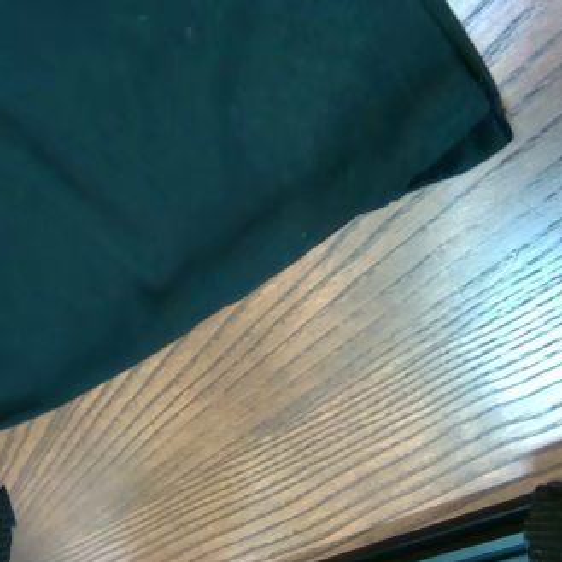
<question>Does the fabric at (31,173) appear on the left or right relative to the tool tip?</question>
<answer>left</answer>
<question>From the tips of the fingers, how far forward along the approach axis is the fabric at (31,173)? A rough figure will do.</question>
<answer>179mm</answer>
